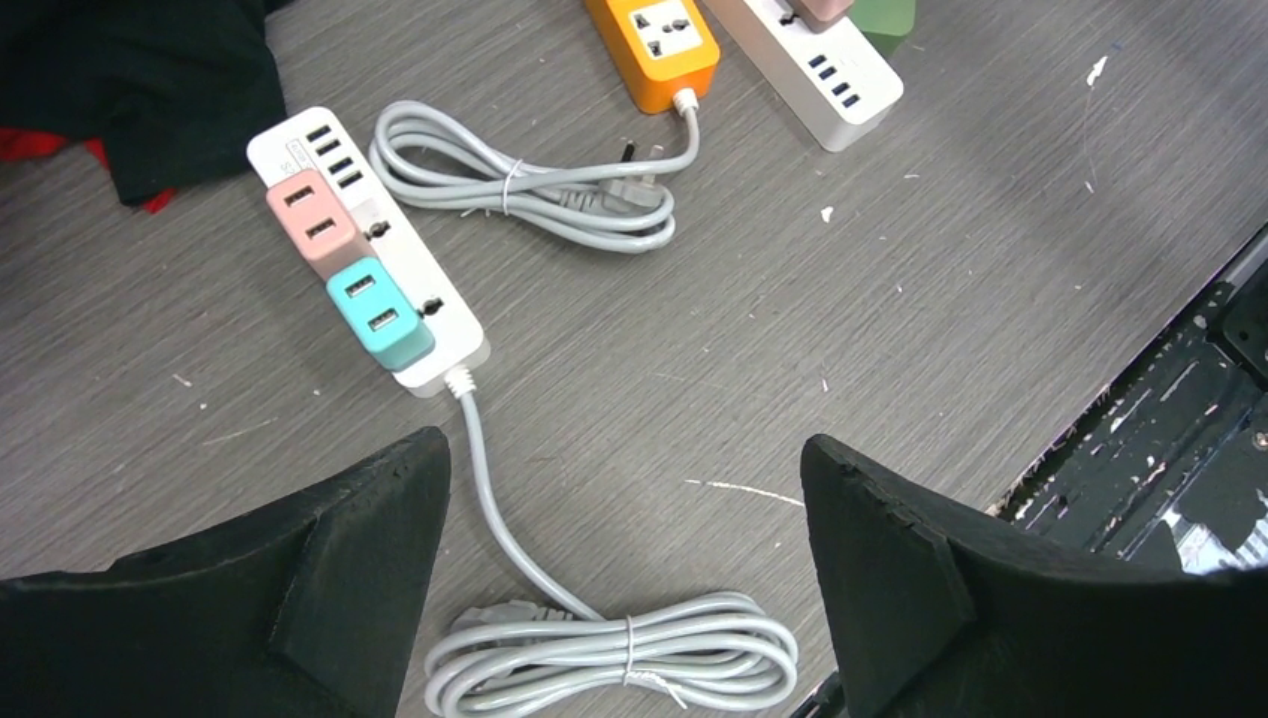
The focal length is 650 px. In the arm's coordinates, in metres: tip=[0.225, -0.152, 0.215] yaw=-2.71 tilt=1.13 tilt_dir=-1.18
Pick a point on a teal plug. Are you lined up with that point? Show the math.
Teal plug: pixel (371, 302)
Spot straight below the gripper: (589, 491)
Gap right in the picture ≈ -0.097 m
Gap up in the picture ≈ 0.072 m
Picture right, in the arm's axes = (cos(yaw), sin(yaw)) = (cos(-2.71), sin(-2.71)) = (-0.908, -0.418)
Picture up, in the arm's axes = (-sin(yaw), cos(yaw)) = (0.418, -0.908)
Move = gap right * picture right + gap up * picture up = -0.097 * (-0.908, -0.418) + 0.072 * (0.418, -0.908) = (0.118, -0.025) m
Goal = tip + move = (0.225, -0.152) + (0.118, -0.025) = (0.343, -0.177) m
Length of the move = sqrt(0.118^2 + (-0.025)^2) = 0.121 m
Lined up (within 0.02 m)? 0.121 >= 0.02, so no
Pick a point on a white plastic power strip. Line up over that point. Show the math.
White plastic power strip: pixel (283, 148)
Spot straight below the gripper: (589, 491)
Gap right in the picture ≈ -0.162 m
Gap up in the picture ≈ 0.168 m
Picture right, in the arm's axes = (cos(yaw), sin(yaw)) = (cos(-2.71), sin(-2.71)) = (-0.908, -0.418)
Picture up, in the arm's axes = (-sin(yaw), cos(yaw)) = (0.418, -0.908)
Move = gap right * picture right + gap up * picture up = -0.162 * (-0.908, -0.418) + 0.168 * (0.418, -0.908) = (0.217, -0.085) m
Goal = tip + move = (0.225, -0.152) + (0.217, -0.085) = (0.442, -0.237) m
Length of the move = sqrt(0.217^2 + (-0.085)^2) = 0.233 m
Lined up to begin with (within 0.02 m)? 0.233 >= 0.02, so no
